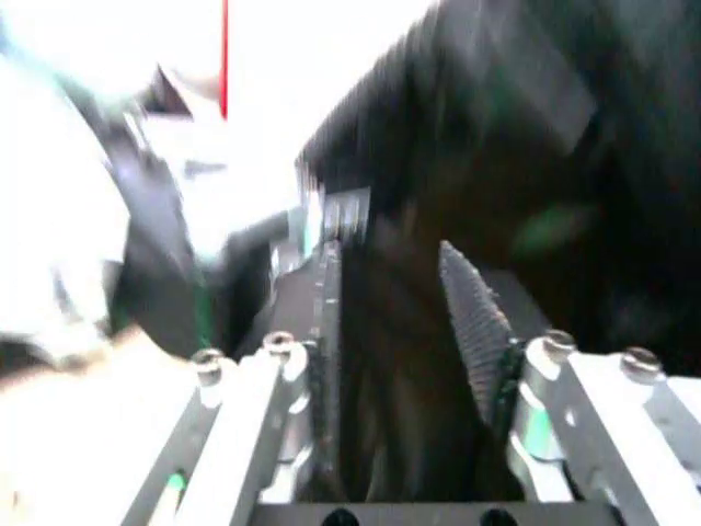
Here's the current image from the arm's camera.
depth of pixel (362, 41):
55 cm
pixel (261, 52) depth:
65 cm
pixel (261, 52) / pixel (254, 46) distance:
2 cm
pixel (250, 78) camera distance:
68 cm
